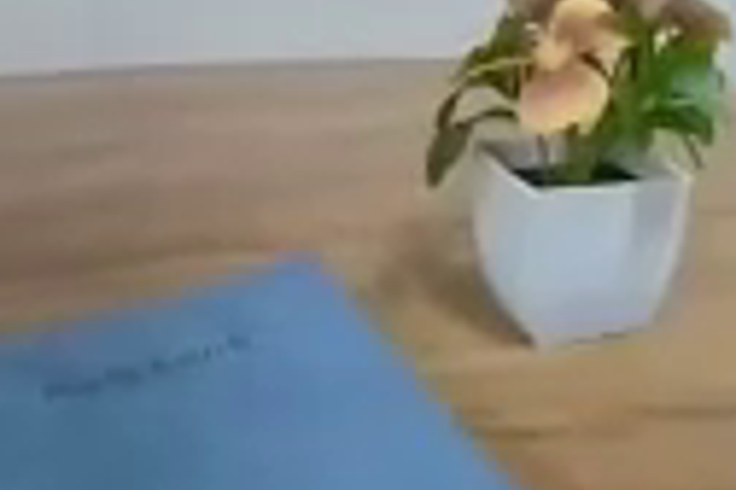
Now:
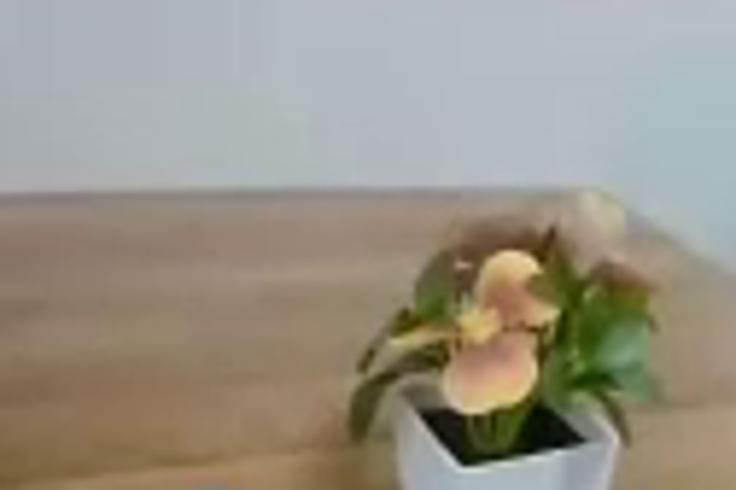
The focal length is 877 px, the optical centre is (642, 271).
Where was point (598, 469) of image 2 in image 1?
[671, 212]
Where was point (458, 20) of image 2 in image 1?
out of view
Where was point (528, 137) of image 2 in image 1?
hidden
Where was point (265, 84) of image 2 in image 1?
out of view
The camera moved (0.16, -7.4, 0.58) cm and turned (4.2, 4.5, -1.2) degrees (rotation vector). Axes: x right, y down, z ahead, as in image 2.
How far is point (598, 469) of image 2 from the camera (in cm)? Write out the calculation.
Match in image 1: (671, 212)
Lens distortion: small
Without the rotation = (671, 212) rotated by (-4.2, -4.5, 1.2) degrees = (603, 276)
Parallax in y = 276 − 469 = -193 px
Pixels from centre = 276 − 271 = 5 px
Depth = (focal length × move down − pixels from centre × move ahead) ÷ parallax = (877 × (-7.4) − 5 × 0.58) ÷ (-193) = (-6489.8 − 2.9) ÷ (-193) = -6492.7 ÷ (-193) = 33.6 cm
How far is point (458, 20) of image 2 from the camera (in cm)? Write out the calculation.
Match in image 1: out of view, so can't triangulate
Depth ≈ 82.7 cm
